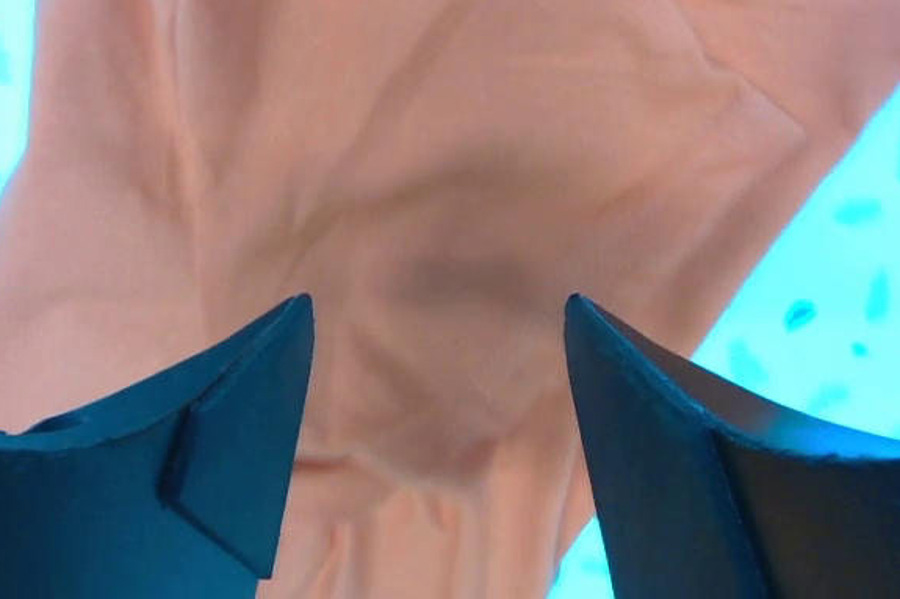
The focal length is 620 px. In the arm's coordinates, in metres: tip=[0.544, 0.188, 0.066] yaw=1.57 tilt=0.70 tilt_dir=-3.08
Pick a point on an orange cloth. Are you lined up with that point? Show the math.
Orange cloth: at (442, 91)
Where the gripper would land if it went straight down: (445, 265)
Error right in the image ≈ -0.001 m
Error up in the image ≈ 0.053 m
Image right, in the arm's axes = (cos(yaw), sin(yaw)) = (cos(1.57), sin(1.57)) = (0.001, 1.000)
Image up, in the arm's axes = (-sin(yaw), cos(yaw)) = (-1.000, 0.001)
Move = error right * image right + error up * image up = -0.001 * (0.001, 1.000) + 0.053 * (-1.000, 0.001) = (-0.053, -0.001) m
New position = tip + move = (0.544, 0.188) + (-0.053, -0.001) = (0.491, 0.187) m
Length of the move = sqrt((-0.053)^2 + (-0.001)^2) = 0.053 m
Lined up (within 0.02 m)? 0.053 >= 0.02, so no
